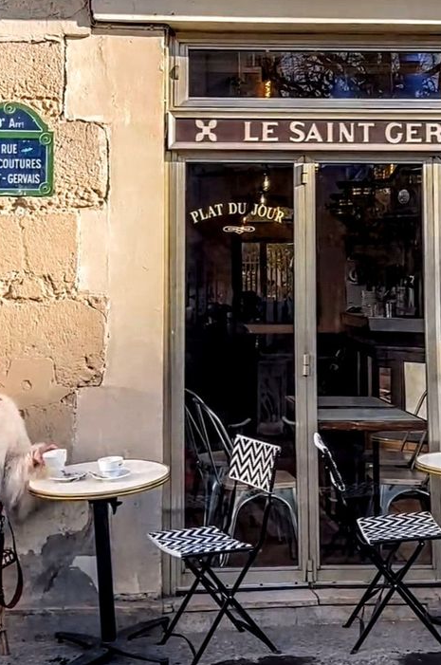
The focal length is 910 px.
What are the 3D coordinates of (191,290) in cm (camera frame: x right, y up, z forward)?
(-17, 24, 531)

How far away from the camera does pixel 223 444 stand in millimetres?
5364

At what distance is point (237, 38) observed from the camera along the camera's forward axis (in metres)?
5.23

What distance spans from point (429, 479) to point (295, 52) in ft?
8.64

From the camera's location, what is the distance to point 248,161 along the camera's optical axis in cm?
530

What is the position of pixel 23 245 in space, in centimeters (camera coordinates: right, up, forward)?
(-110, 49, 507)

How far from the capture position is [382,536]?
4443mm

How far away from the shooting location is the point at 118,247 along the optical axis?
5.09m

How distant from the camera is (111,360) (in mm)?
5091

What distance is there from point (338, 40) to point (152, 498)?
285 cm

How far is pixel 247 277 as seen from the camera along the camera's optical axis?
17.4 ft

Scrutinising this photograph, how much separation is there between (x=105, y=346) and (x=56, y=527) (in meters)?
1.01

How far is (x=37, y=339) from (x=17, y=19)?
1813 millimetres

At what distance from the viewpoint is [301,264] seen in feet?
17.5

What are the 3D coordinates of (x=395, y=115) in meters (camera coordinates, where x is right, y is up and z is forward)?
(1.03, 1.27, 5.25)

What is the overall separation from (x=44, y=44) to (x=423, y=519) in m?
3.33

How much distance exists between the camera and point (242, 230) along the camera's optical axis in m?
5.34

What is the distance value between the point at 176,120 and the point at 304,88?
785 mm
